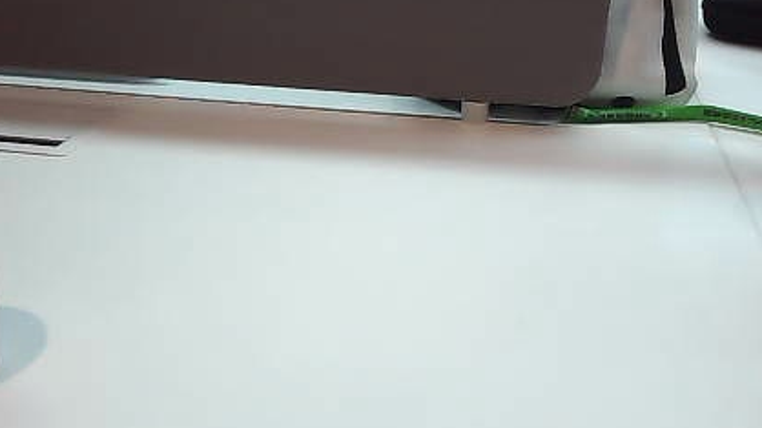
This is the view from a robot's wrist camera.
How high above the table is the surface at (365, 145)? 0 mm
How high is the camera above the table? 247 mm
